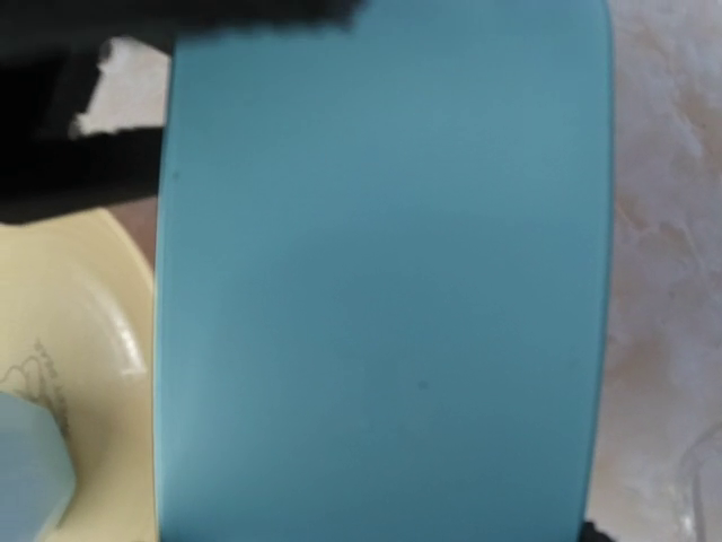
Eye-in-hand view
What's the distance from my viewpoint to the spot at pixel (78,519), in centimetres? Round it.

21 centimetres

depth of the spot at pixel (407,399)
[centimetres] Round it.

9 centimetres

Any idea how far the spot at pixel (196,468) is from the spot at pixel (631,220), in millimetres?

161 millimetres

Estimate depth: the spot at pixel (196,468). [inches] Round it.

3 inches

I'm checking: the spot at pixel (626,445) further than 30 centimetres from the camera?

no

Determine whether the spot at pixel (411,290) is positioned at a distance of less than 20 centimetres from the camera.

yes

